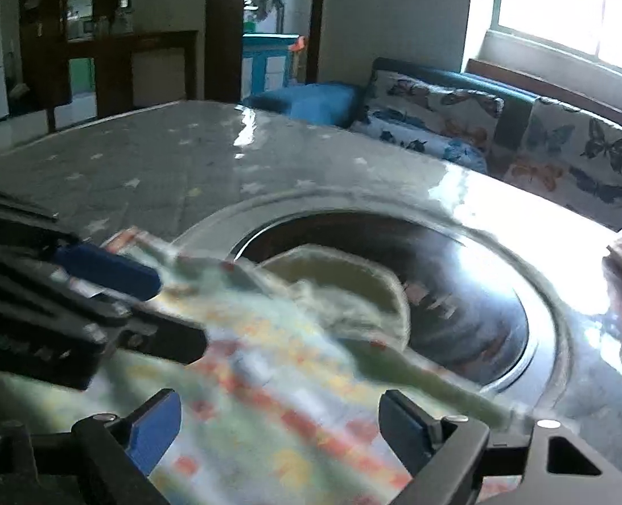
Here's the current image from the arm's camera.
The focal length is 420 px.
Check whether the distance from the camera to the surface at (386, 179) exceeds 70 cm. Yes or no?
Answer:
no
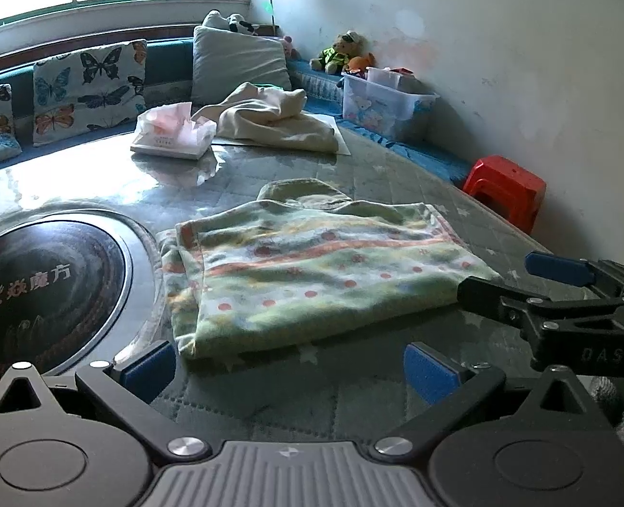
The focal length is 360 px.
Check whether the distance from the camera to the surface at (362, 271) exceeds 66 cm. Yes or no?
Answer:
no
